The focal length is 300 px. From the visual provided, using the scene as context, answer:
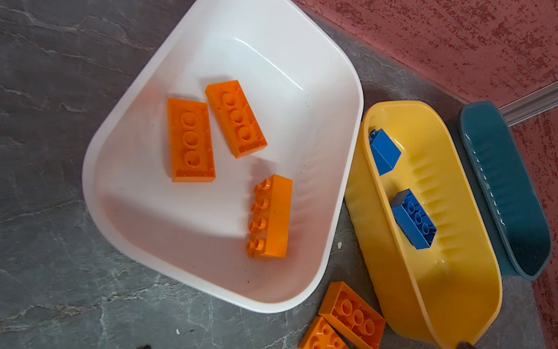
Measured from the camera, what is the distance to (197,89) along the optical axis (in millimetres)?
283

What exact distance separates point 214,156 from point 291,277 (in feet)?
0.38

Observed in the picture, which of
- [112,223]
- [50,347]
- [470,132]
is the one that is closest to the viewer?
[112,223]

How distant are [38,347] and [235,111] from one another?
20.2 centimetres

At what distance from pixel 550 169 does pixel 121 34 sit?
751 mm

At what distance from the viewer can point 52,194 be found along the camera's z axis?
0.691ft

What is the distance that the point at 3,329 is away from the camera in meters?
0.18

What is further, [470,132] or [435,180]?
[470,132]

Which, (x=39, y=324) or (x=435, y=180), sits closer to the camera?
(x=39, y=324)

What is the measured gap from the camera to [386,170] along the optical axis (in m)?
0.35

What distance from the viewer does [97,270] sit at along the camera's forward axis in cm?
20.9

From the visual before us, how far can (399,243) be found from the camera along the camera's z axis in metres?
0.26

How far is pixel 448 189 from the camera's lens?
37.4 centimetres

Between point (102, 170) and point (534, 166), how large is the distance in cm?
76.3

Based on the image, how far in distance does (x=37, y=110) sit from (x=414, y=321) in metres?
0.34

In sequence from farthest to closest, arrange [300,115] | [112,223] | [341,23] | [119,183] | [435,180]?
[341,23] → [435,180] → [300,115] → [119,183] → [112,223]

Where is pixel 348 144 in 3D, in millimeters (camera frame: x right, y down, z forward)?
(64, -25, 274)

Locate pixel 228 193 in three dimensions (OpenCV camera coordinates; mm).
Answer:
(-42, 16, 267)

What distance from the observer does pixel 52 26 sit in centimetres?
24.4

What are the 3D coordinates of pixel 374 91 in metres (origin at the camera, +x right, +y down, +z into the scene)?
(0.138, -0.109, 0.428)

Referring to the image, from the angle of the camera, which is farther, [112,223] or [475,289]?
[475,289]

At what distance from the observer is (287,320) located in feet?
0.86

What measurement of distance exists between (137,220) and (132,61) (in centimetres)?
12.7
